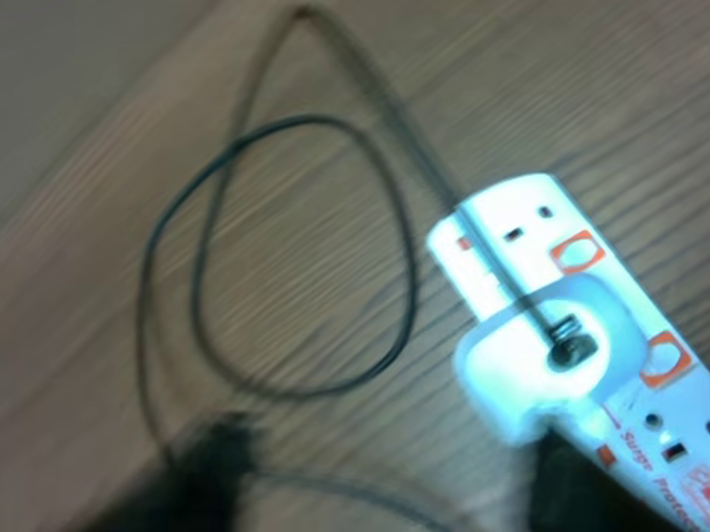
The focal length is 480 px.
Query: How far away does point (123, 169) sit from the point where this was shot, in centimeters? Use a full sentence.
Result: From the lens, point (123, 169) is about 39.4 centimeters away.
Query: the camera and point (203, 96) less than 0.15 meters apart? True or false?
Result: False.
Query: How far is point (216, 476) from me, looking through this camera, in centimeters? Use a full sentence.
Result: Point (216, 476) appears at a camera distance of 7.6 centimeters.
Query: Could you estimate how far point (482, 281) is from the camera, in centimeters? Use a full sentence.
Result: From the lens, point (482, 281) is about 22.1 centimeters away.
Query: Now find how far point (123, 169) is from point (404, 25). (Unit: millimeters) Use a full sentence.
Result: As the crow flies, point (404, 25) to point (123, 169) is 246 millimeters.
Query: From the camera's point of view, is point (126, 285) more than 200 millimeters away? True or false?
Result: True.
